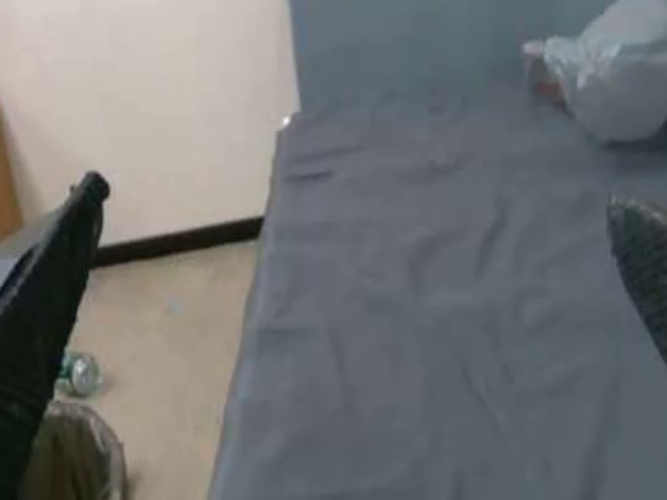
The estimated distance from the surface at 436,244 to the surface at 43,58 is 1.25 meters.
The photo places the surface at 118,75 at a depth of 1.48 meters.
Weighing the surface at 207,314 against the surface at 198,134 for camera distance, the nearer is the surface at 207,314.
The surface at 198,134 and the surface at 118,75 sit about 0.23 meters from each other.
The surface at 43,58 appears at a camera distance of 1.45 meters.
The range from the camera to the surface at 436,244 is 0.60 meters.
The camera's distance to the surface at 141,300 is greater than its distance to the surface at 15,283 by 1.32 meters.
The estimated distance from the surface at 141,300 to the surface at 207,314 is 0.21 meters.
